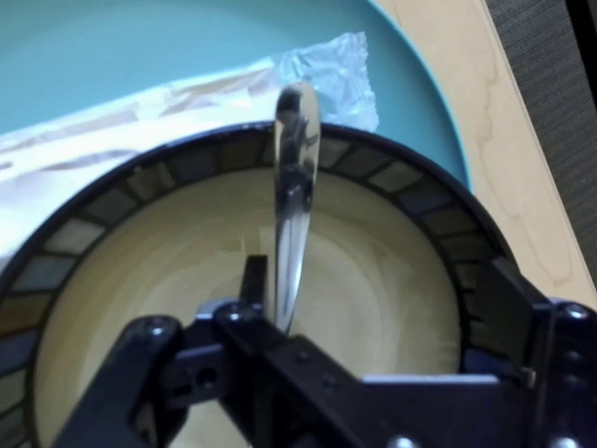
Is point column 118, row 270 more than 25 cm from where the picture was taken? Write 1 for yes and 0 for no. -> 0
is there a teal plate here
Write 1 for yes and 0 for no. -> 1
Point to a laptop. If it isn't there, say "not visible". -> not visible
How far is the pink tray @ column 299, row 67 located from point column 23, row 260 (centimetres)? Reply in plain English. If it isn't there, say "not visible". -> not visible
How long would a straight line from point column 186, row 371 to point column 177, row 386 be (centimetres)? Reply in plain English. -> As the crow flies, point column 186, row 371 to point column 177, row 386 is 0.4 cm.
